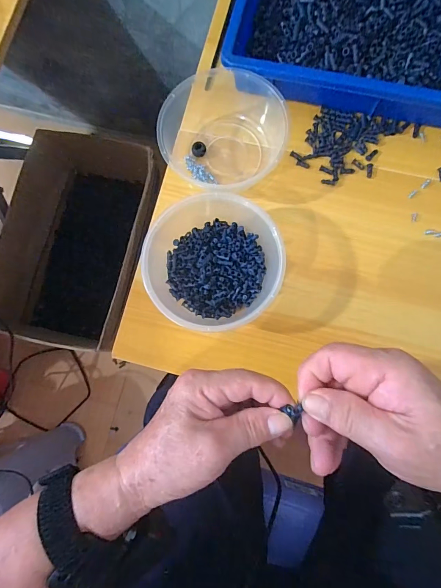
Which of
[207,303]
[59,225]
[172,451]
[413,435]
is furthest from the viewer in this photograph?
[59,225]

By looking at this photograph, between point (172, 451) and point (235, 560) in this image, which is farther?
point (235, 560)

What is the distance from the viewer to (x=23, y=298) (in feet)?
2.847

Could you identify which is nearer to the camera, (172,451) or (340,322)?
(172,451)

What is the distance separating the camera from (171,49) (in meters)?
0.672

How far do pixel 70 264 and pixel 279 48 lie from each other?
0.783 metres

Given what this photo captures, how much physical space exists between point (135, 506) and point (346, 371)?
16.3cm

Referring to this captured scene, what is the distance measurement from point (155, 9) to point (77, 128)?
585 mm

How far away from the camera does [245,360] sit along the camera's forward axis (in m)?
0.378

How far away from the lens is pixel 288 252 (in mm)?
399

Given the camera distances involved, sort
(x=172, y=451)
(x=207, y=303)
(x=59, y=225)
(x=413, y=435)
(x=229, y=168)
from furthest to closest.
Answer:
(x=59, y=225), (x=229, y=168), (x=207, y=303), (x=172, y=451), (x=413, y=435)

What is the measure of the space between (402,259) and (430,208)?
0.068 meters

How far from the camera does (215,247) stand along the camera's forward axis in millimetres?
380

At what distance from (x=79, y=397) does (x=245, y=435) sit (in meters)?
0.817

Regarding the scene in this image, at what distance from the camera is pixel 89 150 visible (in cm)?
90.4

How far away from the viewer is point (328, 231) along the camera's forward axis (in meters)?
0.397

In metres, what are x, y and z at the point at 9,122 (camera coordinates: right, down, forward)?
(-0.672, -0.544, 1.068)

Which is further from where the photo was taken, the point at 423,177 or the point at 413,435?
the point at 423,177

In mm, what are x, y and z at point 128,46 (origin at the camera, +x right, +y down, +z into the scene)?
(-194, -523, 710)

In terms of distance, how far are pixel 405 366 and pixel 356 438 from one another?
5.1cm

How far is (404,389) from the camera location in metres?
0.193

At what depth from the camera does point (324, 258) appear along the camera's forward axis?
15.45 inches

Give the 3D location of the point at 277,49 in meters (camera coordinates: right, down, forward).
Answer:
(0.069, -0.300, 0.413)
